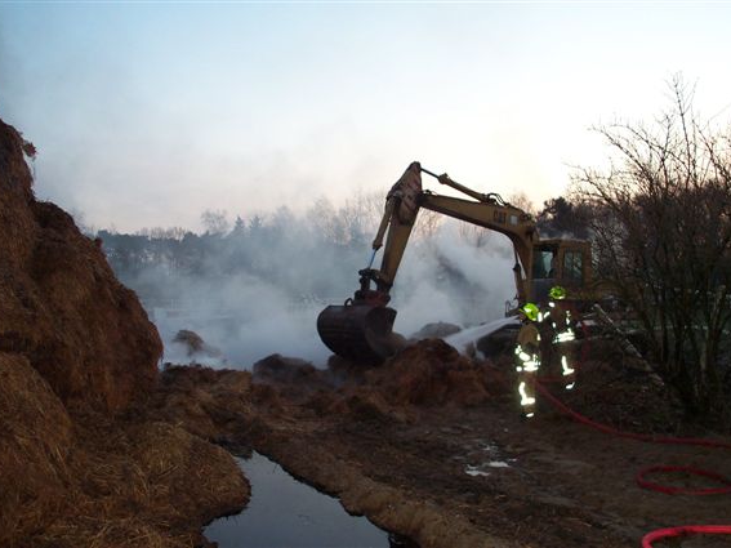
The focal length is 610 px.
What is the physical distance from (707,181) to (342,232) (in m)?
58.6

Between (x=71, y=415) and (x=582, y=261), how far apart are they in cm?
1099

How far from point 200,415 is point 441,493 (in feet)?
11.7

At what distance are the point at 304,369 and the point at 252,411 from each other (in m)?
3.90

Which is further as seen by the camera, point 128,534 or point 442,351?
point 442,351

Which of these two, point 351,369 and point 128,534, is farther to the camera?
point 351,369

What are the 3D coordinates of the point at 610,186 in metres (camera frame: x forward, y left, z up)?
(7.29, -2.94, 1.05)

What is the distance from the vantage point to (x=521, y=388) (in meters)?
8.82

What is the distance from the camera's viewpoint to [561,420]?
877 cm

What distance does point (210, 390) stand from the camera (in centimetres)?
1052

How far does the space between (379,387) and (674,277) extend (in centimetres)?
557

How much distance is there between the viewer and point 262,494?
6401mm

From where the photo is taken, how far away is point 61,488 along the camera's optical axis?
411cm

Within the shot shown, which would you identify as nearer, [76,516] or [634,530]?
[76,516]

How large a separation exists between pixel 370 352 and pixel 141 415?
255 inches

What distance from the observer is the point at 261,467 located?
287 inches

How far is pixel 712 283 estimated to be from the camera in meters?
7.04

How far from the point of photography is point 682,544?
458 cm

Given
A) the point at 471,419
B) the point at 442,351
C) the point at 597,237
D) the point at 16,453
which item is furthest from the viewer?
the point at 442,351

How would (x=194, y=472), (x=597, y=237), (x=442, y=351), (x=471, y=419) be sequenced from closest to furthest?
(x=194, y=472), (x=597, y=237), (x=471, y=419), (x=442, y=351)

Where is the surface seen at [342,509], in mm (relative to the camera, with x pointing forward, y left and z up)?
(6012, 227, -2317)

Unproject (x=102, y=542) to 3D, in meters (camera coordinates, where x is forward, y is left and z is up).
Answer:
(3.88, 1.65, -1.69)

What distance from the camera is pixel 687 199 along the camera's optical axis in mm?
6698
